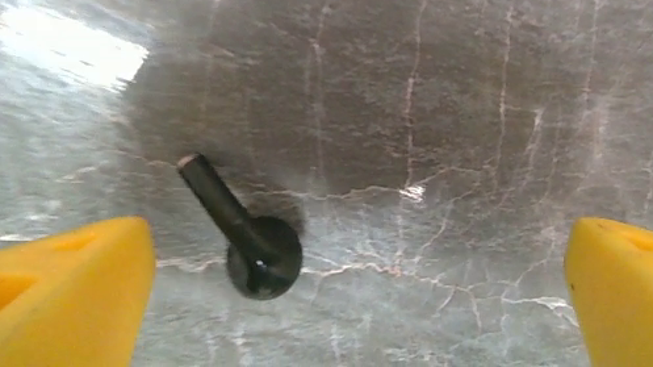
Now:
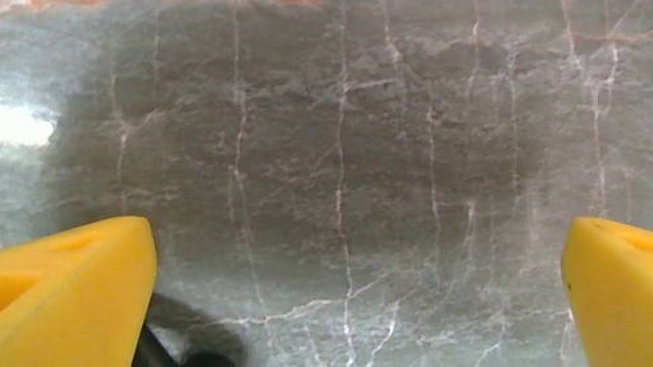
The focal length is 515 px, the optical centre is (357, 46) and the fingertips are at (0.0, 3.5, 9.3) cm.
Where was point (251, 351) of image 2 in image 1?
[307, 226]
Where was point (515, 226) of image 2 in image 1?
[579, 142]
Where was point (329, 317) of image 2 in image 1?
[384, 205]
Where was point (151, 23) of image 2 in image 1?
out of view
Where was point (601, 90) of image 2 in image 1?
out of view
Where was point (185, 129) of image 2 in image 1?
out of view
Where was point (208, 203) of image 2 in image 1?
[286, 73]
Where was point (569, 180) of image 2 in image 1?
[641, 103]
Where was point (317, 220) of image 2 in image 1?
[386, 105]
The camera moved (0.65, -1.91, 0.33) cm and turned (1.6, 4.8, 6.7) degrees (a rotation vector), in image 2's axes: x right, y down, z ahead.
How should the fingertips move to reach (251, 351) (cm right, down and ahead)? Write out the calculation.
In image 1: (307, 226)
Lens distortion: small
Without the rotation = (307, 226) rotated by (-1.6, -4.8, -6.7) degrees = (285, 251)
Parallax in y = 251 - 351 = -100 px
Pixels from centre = 251 - 46 = 205 px
Depth = (focal length * move down - pixels from centre * move ahead) / parallax = (515 * (-1.91) - 205 * 0.33) / (-100) = (-983.65 - 67.65) / (-100) = -1051.3 / (-100) = 10.5 cm
Right of the camera = (x - centre x) * depth / focal length = (251 - 357) * 10.5 / 515 = -2.2 cm
Down from the camera = (y - centre y) * depth / focal length = (351 - 46) * 10.5 / 515 = 6.2 cm
From the fingertips = (right, down, depth) - fingertips = (-2.2, 6.2, 10.5) - (0.0, 3.5, 9.3) = (-2.2, 2.7, 1.2) cm
Between the fingers? no
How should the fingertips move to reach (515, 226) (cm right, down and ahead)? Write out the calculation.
In image 1: (579, 142)
Lens distortion: small
Without the rotation = (579, 142) rotated by (-1.6, -4.8, -6.7) degrees = (541, 130)
Parallax in y = 130 - 226 = -96 px
Pixels from centre = 130 - 46 = 84 px
Depth = (focal length * move down - pixels from centre * move ahead) / parallax = (515 * (-1.91) - 84 * 0.33) / (-96) = (-983.65 - 27.72) / (-96) = -1011.37 / (-96) = 10.5 cm
Right of the camera = (x - centre x) * depth / focal length = (515 - 357) * 10.5 / 515 = 3.2 cm
Down from the camera = (y - centre y) * depth / focal length = (226 - 46) * 10.5 / 515 = 3.7 cm
From the fingertips = (right, down, depth) - fingertips = (3.2, 3.7, 10.5) - (0.0, 3.5, 9.3) = (3.2, 0.2, 1.2) cm
Between the fingers? maybe
